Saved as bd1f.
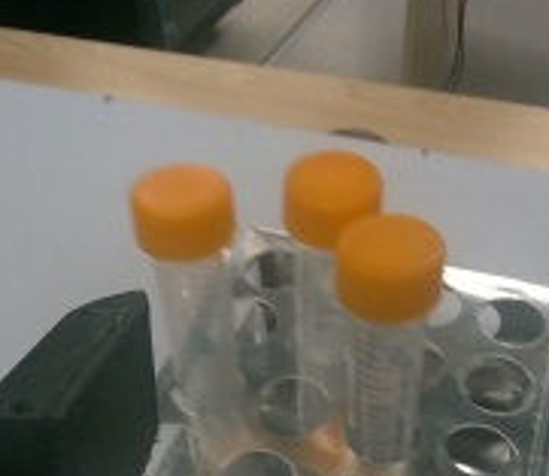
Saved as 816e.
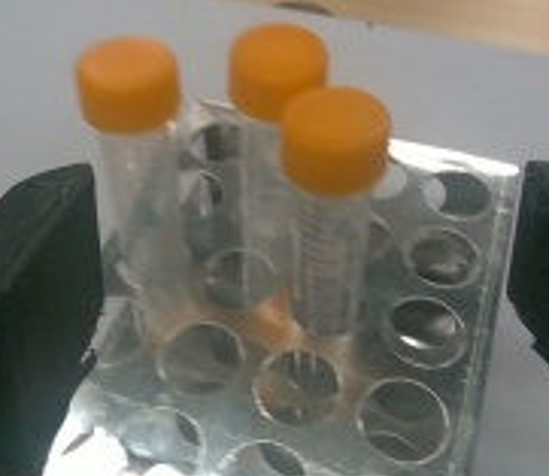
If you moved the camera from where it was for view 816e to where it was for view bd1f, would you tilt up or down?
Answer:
Up
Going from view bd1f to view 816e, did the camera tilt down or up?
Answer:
Down
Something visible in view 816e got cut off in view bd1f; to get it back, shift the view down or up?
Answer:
Down
